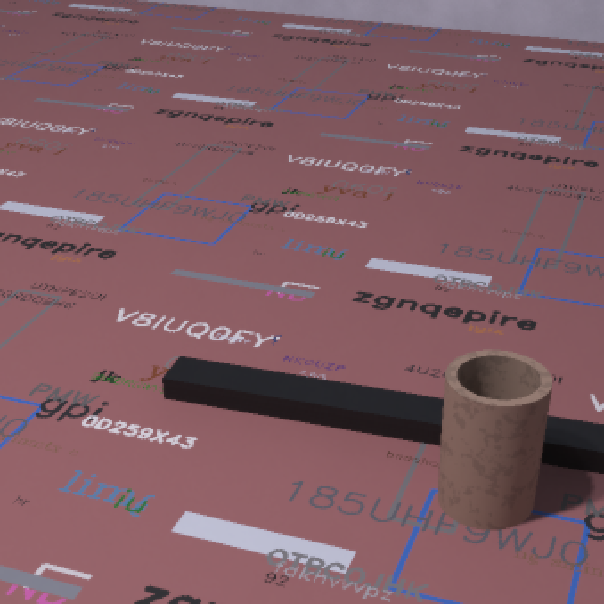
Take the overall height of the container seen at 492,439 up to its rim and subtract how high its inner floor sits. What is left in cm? 4.6 centimetres
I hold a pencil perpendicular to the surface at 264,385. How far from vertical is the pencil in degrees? 1°
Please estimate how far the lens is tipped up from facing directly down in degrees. 62°
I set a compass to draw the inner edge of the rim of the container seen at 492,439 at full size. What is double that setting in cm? 2.8 centimetres
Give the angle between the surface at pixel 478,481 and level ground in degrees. 89°
